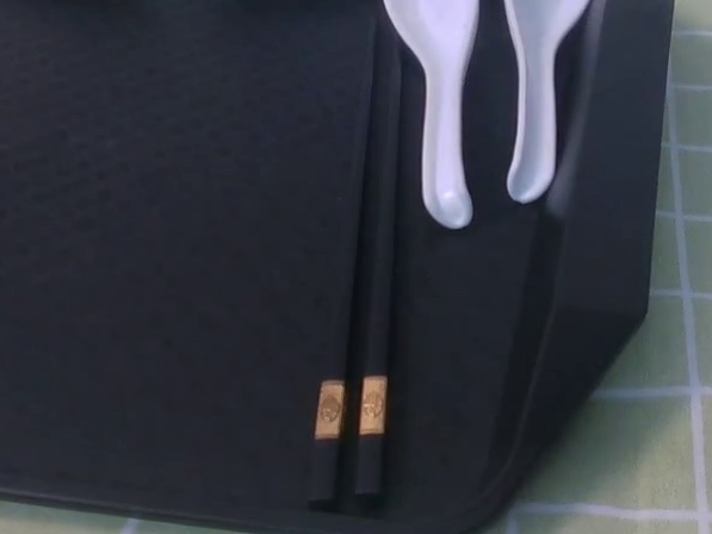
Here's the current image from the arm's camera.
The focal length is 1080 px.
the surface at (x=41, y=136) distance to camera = 41 cm
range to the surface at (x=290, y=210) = 37 cm
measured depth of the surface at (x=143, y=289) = 35 cm
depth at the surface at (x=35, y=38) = 46 cm
